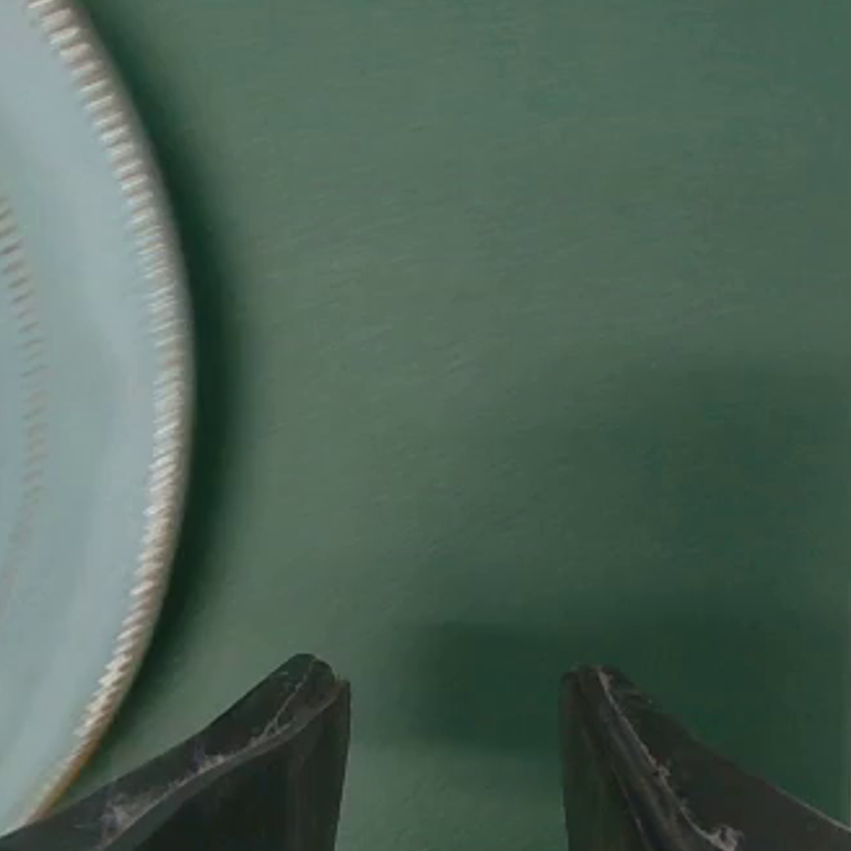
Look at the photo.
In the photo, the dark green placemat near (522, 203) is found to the right of the gripper.
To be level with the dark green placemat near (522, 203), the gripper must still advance 8.2 cm.
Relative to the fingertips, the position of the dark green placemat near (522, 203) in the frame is higher.
